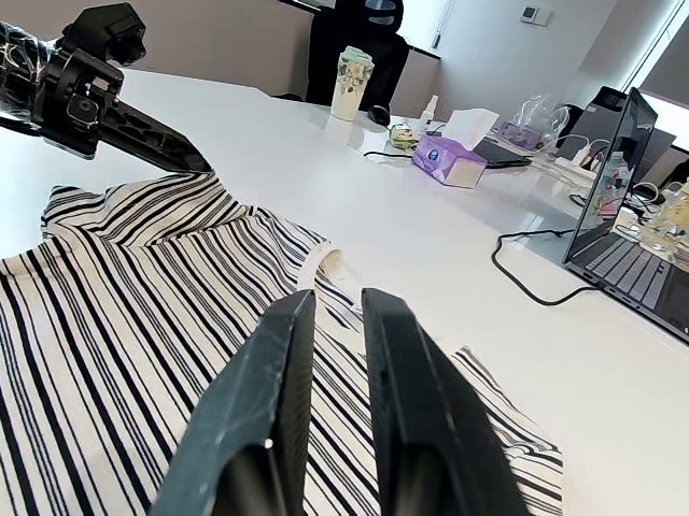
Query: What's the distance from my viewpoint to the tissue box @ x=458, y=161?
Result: Estimated at 25.9 inches.
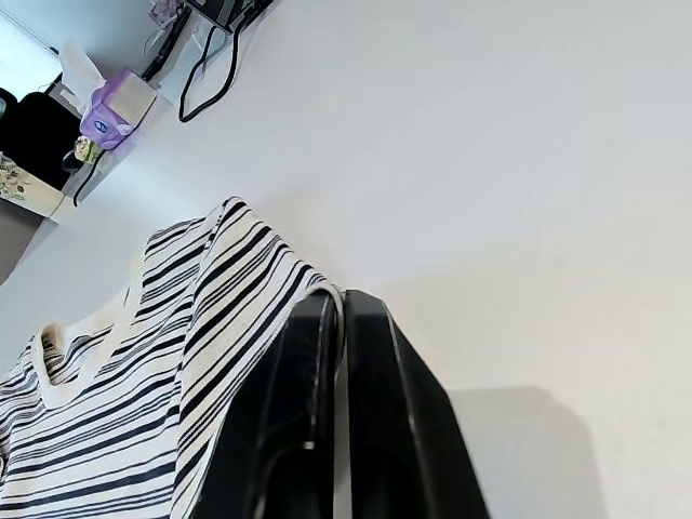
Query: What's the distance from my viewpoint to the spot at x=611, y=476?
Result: Estimated at 2.6 inches.
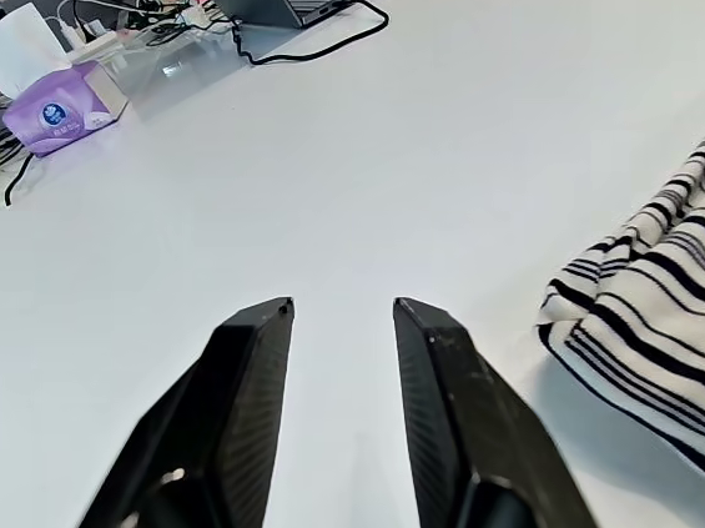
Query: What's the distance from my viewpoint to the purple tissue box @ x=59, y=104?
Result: Estimated at 18.8 inches.
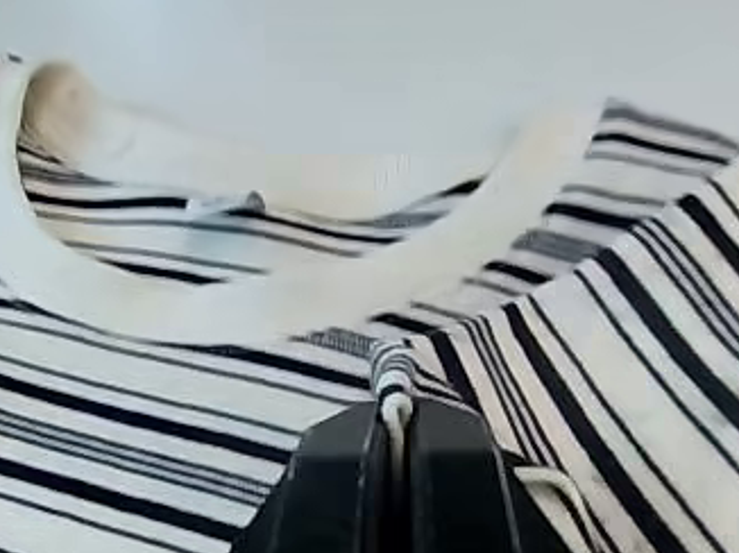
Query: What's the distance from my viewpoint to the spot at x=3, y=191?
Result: Estimated at 7.3 inches.
